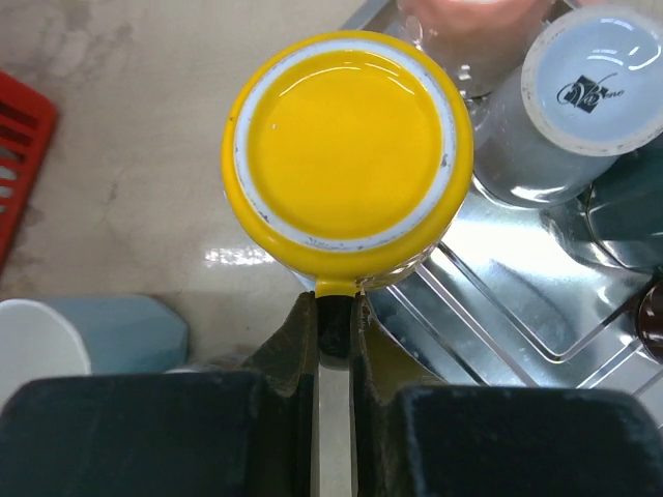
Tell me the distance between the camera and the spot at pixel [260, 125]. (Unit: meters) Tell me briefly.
0.126 m or so.

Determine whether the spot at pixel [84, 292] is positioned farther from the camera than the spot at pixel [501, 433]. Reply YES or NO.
YES

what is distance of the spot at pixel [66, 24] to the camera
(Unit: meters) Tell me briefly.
Close to 0.330 m.

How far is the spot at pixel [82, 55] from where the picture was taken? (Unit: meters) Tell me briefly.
The spot at pixel [82, 55] sits about 0.327 m away.

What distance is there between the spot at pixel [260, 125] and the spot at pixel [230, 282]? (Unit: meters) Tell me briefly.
It comes to 0.193 m.

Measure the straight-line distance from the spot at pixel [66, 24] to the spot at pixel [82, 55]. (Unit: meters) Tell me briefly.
Close to 0.031 m.

